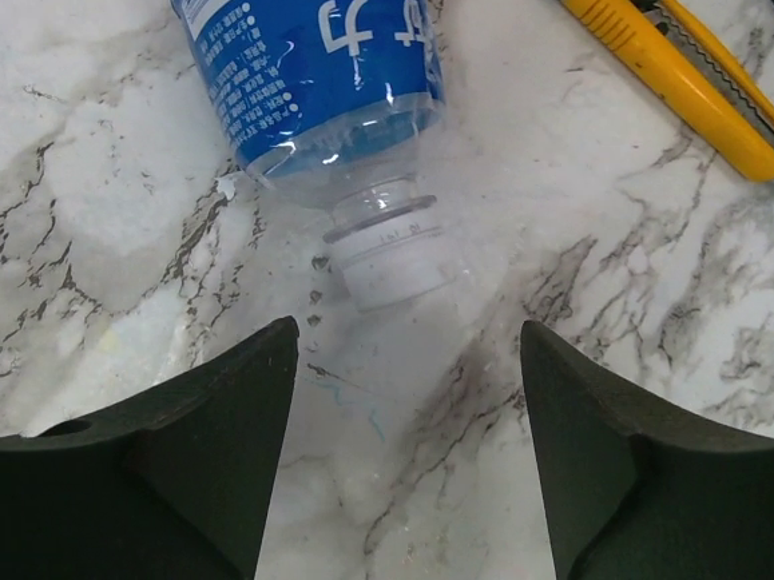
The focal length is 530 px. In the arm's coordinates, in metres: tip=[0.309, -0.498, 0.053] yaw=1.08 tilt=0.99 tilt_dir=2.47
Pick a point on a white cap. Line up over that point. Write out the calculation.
White cap: pixel (393, 259)
Spot straight below the gripper: (389, 328)
Offset right in the image: about -0.008 m
Offset up in the image: about 0.019 m
Image right, in the arm's axes = (cos(yaw), sin(yaw)) = (cos(1.08), sin(1.08)) = (0.471, 0.882)
Image up, in the arm's axes = (-sin(yaw), cos(yaw)) = (-0.882, 0.471)
Move = offset right * image right + offset up * image up = -0.008 * (0.471, 0.882) + 0.019 * (-0.882, 0.471) = (-0.021, 0.002) m
Target = tip + move = (0.309, -0.498) + (-0.021, 0.002) = (0.288, -0.496) m
Length of the move = sqrt((-0.021)^2 + 0.002^2) = 0.021 m
Lined up already (within 0.02 m)? 0.021 >= 0.02, so no
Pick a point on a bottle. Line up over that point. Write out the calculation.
Bottle: pixel (310, 32)
Spot straight below the gripper: (389, 328)
Offset right in the image: about -0.030 m
Offset up in the image: about 0.066 m
Image right, in the arm's axes = (cos(yaw), sin(yaw)) = (cos(1.08), sin(1.08)) = (0.471, 0.882)
Image up, in the arm's axes = (-sin(yaw), cos(yaw)) = (-0.882, 0.471)
Move = offset right * image right + offset up * image up = -0.030 * (0.471, 0.882) + 0.066 * (-0.882, 0.471) = (-0.072, 0.005) m
Target = tip + move = (0.309, -0.498) + (-0.072, 0.005) = (0.237, -0.493) m
Length of the move = sqrt((-0.072)^2 + 0.005^2) = 0.072 m
Lined up already (within 0.02 m)? 0.072 >= 0.02, so no
